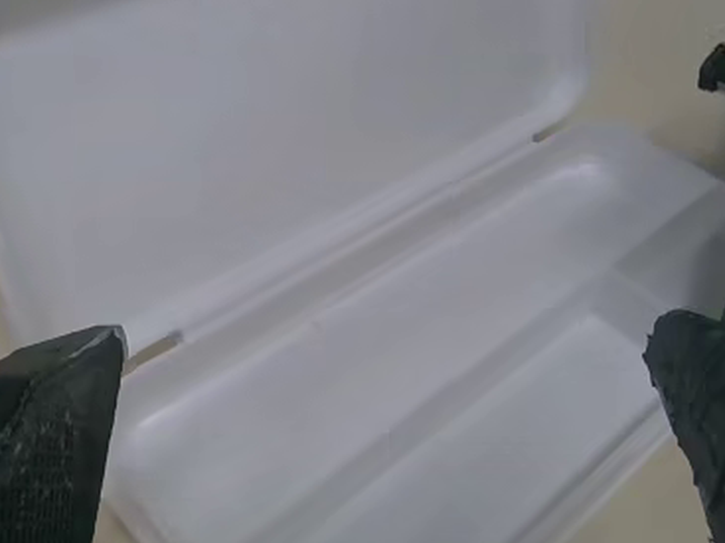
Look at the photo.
From this vantage point, how far off is point (388, 309) (centimetres)? Number only. 22
From this vantage point, how far off is the shallow tray at (425, 455) (centimetres)? Number only. 19
From this vantage point, how far off is point (522, 135) (centimetres)? Number only. 27
From this vantage point, how far off is point (453, 228) (centimetres)? Number only. 24
From this vantage point, how far off is point (392, 123) (centimetres)? Number only. 22
From this vantage point, how far off is point (678, 164) (centimetres)? Number only. 28
Can you tell how far point (469, 6) is from the camera (centimetres)? Number only. 22
